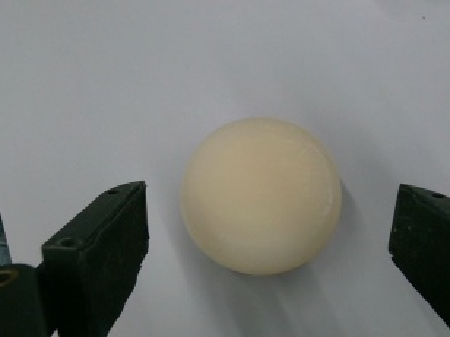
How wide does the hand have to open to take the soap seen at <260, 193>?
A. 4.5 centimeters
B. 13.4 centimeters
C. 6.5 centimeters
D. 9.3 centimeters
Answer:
C
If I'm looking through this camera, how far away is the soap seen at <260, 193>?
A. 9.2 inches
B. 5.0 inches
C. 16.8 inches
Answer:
B
